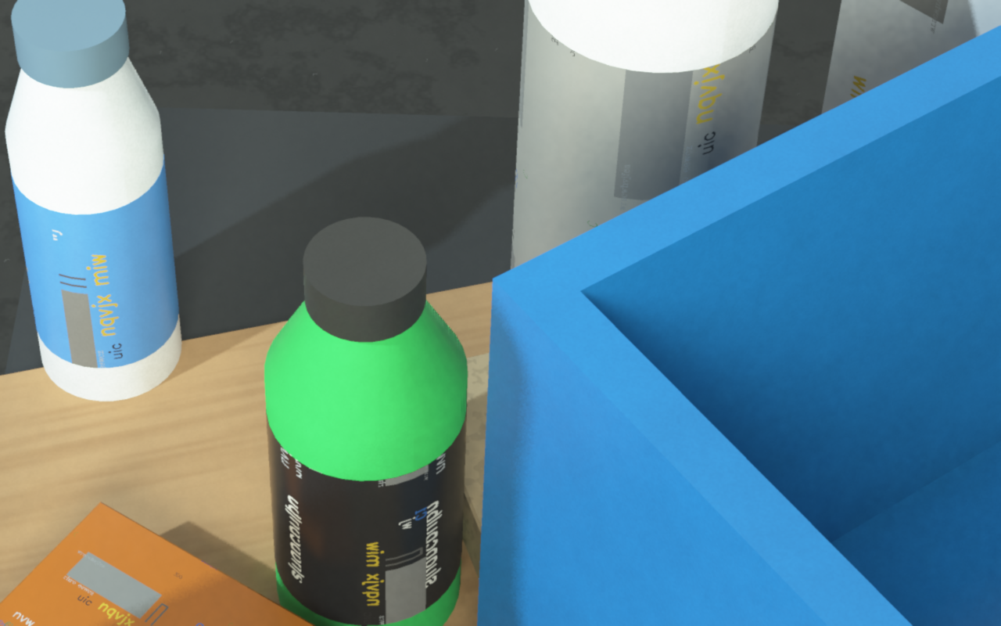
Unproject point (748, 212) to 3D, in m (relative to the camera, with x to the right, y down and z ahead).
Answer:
(0.056, -0.023, 0.544)

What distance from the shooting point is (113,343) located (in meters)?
0.699

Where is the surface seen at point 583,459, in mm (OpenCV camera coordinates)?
(18, 32, 524)

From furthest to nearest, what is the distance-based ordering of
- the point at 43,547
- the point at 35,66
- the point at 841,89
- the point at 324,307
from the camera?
the point at 841,89 > the point at 43,547 > the point at 35,66 > the point at 324,307

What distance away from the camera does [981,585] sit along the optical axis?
67.9 cm

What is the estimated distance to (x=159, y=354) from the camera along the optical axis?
71.5 cm

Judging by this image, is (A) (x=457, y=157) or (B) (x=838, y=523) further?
(A) (x=457, y=157)

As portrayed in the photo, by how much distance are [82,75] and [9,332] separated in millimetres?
1059

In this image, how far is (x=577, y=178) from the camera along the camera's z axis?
66.7cm

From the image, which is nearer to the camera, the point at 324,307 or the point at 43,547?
the point at 324,307

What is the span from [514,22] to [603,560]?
54.98 inches

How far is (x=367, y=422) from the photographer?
1.934 feet

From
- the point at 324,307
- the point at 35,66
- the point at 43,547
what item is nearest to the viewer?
the point at 324,307

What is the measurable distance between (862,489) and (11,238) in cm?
114.6

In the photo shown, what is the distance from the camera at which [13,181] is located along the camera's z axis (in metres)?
0.668

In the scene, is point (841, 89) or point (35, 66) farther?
point (841, 89)

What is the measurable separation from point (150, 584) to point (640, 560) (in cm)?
17.2

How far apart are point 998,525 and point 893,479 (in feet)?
0.117

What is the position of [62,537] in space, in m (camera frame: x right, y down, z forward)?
(-0.125, 0.064, 0.683)

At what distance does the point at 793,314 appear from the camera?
587 millimetres

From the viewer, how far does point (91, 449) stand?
70.5cm

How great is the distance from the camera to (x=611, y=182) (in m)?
0.662

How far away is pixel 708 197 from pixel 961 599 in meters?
0.189
